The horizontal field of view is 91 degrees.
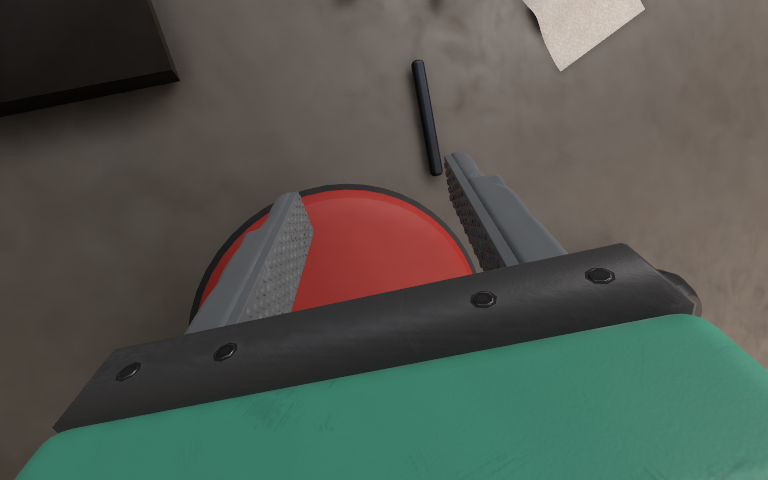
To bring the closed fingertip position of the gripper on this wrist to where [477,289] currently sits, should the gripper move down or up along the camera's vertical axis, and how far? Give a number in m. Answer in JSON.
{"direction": "down", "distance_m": 0.031}

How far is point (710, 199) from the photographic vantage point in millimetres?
478

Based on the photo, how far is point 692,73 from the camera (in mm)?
457

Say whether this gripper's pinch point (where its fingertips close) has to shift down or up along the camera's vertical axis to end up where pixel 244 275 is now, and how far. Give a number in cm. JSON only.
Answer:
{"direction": "down", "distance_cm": 3.3}

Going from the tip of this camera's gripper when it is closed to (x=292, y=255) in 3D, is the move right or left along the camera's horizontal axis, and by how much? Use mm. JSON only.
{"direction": "left", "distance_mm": 33}

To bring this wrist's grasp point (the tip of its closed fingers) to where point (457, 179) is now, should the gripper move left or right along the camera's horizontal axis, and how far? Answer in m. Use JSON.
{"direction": "right", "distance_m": 0.033}

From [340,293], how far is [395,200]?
74 millimetres

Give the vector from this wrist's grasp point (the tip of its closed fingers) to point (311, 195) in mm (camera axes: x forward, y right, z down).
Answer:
(62, -43, -7)

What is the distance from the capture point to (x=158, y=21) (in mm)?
298

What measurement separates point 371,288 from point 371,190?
2.64 inches

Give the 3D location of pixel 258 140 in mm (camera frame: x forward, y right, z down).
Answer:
(326, -109, -86)

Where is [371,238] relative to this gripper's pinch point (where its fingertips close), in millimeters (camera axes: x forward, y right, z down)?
(65, -4, 21)

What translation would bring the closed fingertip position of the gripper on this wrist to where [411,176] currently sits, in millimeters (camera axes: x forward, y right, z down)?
(182, 31, -40)

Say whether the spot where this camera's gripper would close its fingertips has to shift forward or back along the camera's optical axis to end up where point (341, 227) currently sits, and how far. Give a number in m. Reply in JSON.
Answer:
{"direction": "forward", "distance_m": 0.059}

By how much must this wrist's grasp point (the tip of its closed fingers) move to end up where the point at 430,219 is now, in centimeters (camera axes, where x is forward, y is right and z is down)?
(8.4, 3.7, 0.7)

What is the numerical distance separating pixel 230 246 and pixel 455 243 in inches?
6.07

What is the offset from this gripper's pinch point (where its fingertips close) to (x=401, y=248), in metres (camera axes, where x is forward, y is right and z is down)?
(0.071, 0.016, 0.027)

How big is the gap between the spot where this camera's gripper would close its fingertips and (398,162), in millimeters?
186

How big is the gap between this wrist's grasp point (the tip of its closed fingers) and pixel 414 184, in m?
0.189

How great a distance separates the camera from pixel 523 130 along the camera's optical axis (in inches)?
15.65
